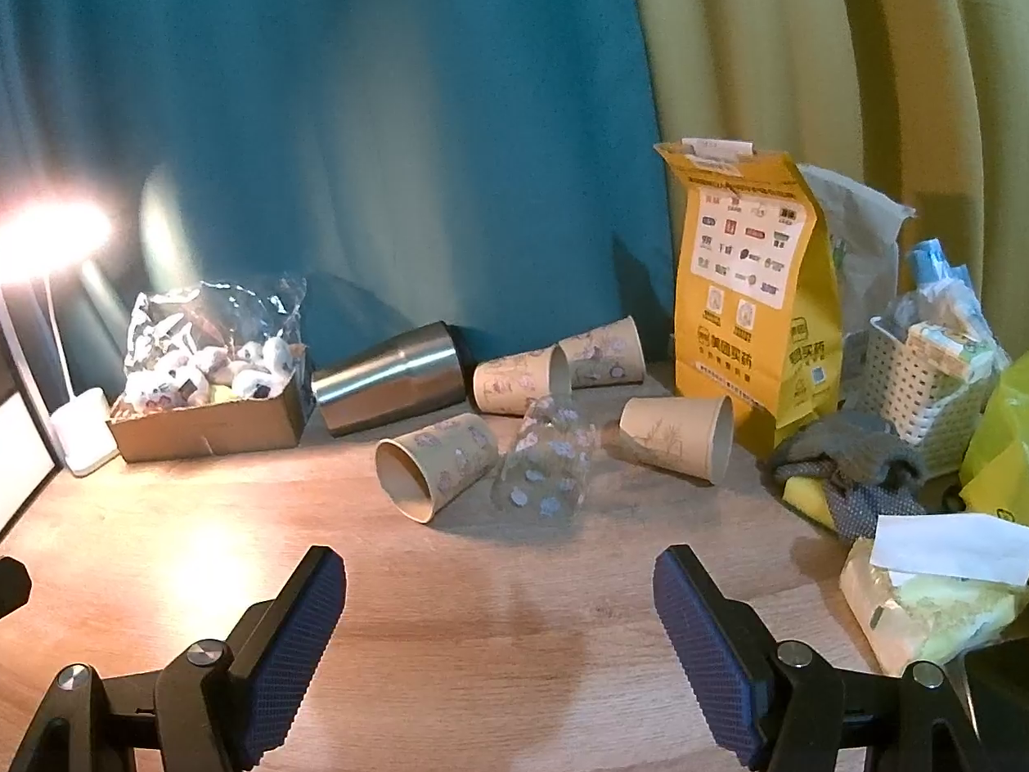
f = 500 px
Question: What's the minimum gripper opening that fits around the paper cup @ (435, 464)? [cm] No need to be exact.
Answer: 6

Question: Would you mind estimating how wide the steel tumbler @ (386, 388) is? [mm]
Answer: 75

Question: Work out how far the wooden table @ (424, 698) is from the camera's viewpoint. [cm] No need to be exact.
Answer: 26

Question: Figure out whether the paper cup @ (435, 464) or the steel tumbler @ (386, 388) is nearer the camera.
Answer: paper cup

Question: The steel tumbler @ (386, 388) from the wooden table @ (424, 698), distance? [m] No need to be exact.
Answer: 0.31

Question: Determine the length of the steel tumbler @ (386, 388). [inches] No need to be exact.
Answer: 6

